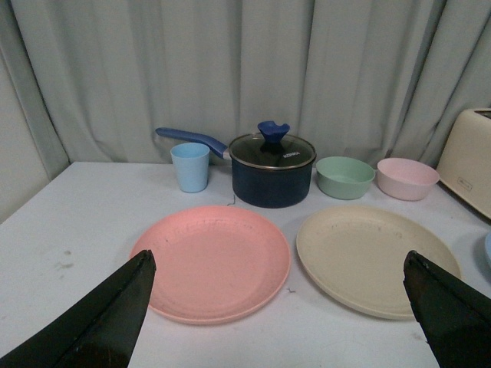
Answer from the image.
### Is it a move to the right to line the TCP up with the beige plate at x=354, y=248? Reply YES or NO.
YES

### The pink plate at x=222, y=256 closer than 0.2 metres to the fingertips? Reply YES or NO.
NO

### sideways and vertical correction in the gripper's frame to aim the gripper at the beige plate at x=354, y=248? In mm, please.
Right: 162 millimetres, down: 252 millimetres.

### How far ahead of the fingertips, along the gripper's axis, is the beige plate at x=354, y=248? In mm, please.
Approximately 290 millimetres.

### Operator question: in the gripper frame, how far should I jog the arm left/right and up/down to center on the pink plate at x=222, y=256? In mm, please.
Left: 42 millimetres, down: 250 millimetres.

